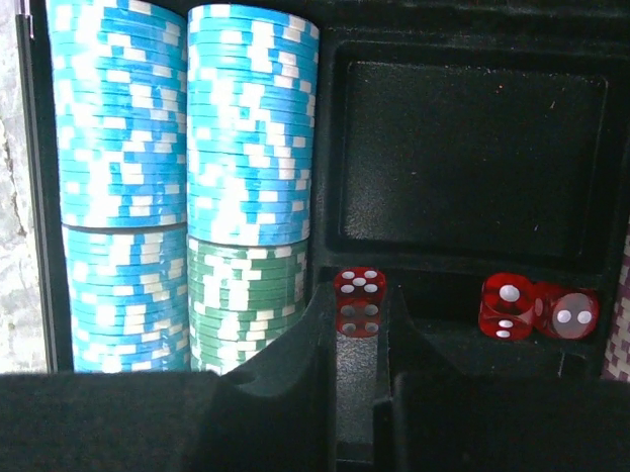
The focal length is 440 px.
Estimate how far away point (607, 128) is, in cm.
15.1
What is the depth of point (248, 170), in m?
0.13
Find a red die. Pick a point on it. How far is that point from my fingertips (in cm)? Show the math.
Where the fingertips would meet: pixel (364, 295), depth ≈ 14.9 cm
Red die: pixel (564, 305), depth ≈ 14.8 cm
Ahead = object depth − fingertip depth = 14.8 − 14.9 = -0.1 cm
Right of the fingertips ≈ 6.8 cm
Down from the fingertips ≈ 0.3 cm
Total distance = √(ahead² + right² + down²) = √((-0.1)² + 6.8² + 0.3²) = 6.8 cm
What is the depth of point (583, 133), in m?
0.16
